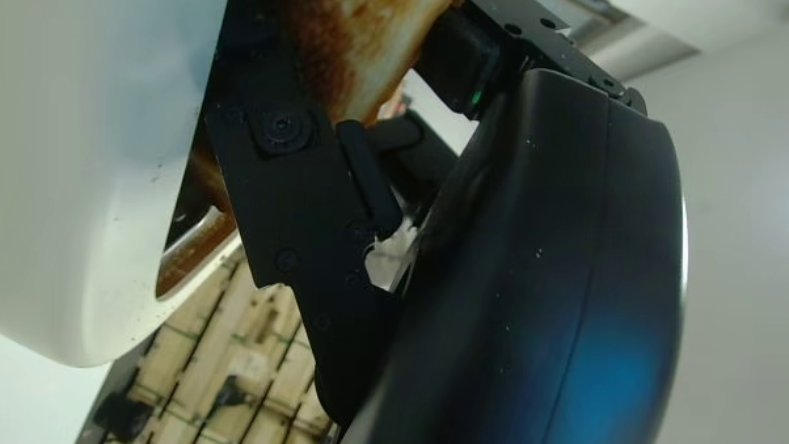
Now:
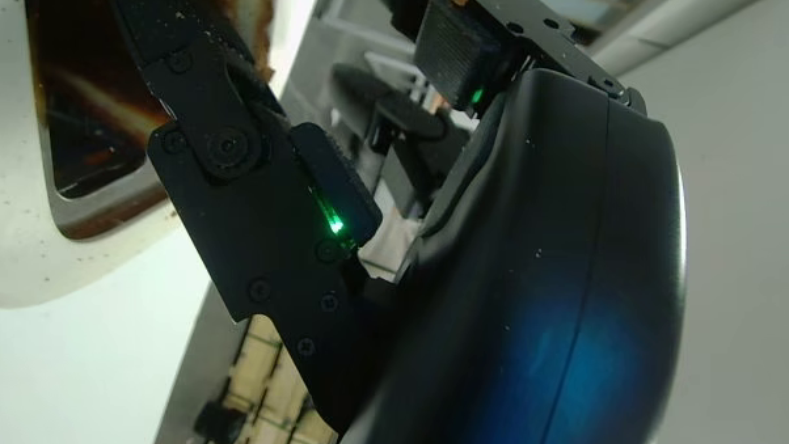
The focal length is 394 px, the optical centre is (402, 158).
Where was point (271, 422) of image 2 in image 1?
[180, 417]
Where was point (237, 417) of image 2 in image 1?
[143, 410]
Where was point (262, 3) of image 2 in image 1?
[371, 108]
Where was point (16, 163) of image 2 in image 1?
[150, 245]
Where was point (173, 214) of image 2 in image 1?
[221, 260]
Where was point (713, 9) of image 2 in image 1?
[650, 60]
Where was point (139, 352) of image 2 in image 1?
hidden
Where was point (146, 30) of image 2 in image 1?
moved
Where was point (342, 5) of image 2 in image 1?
out of view
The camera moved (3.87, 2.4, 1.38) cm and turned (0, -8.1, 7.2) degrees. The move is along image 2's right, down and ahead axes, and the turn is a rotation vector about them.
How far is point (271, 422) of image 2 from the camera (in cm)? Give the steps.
Match in image 1: (180, 417)
Lens distortion: small
Corrected for the turn = (180, 417) rotated by (0, 8.1, -7.2) degrees = (279, 422)
Shift in x = 279 − 271 = 8 px, too small to triangulate
Estimated depth ≈ 247.2 cm
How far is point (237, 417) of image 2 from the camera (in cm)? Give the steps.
Match in image 1: (143, 410)
Lens distortion: small
Corrected for the turn = (143, 410) rotated by (0, 8.1, -7.2) degrees = (246, 417)
Shift in x = 246 − 237 = 9 px, too small to triangulate
Estimated depth ≈ 241.6 cm
